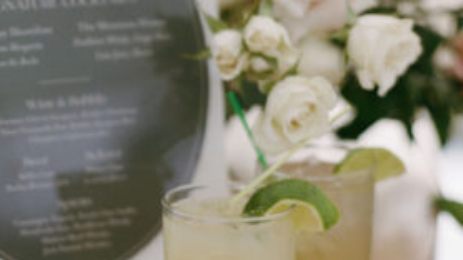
Tell me if the lime wedge near (298, 200) would slide into a 5.2cm opening without touching the sides.
Answer: Yes
Longest visible extent of the lime wedge near (298, 200)? Tell me briefly.
Answer: I'd say 4.4cm.
Taking depth into account, what's the distance between the second cocktail glass near (338, 244) and the dark oval menu placard near (62, 77)? Tell me briefly.
Answer: The distance is about 17.6cm.
Depth reading at the lime wedge near (298, 200)? Tell me briefly.
Answer: Depth: 78.9cm.
